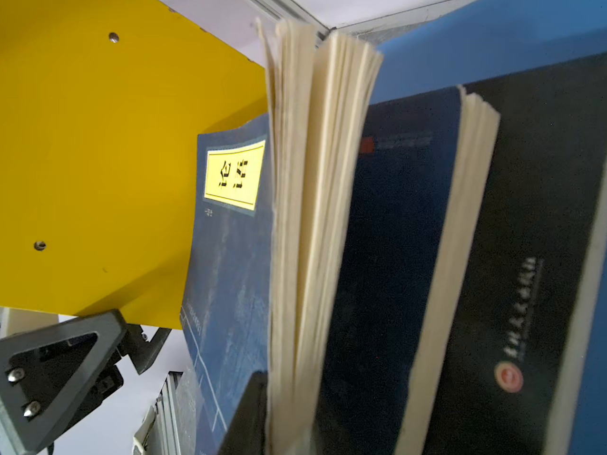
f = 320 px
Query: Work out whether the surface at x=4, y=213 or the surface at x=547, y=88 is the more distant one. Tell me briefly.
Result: That's the surface at x=4, y=213.
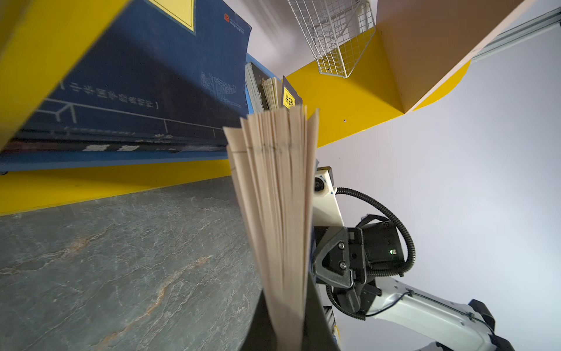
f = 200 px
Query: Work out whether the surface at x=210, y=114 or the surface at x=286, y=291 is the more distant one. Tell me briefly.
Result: That's the surface at x=210, y=114.
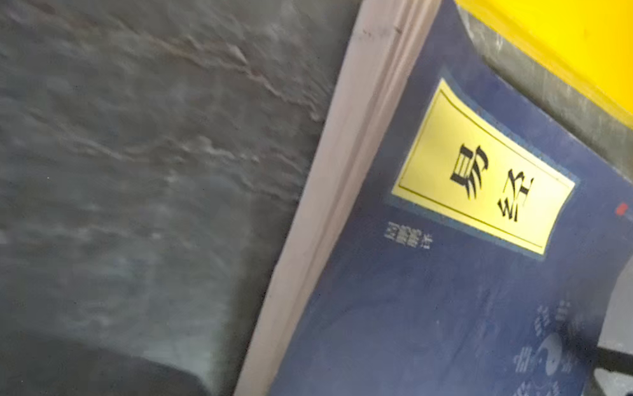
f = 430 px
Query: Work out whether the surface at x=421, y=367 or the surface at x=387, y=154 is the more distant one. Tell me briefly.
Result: That's the surface at x=421, y=367.
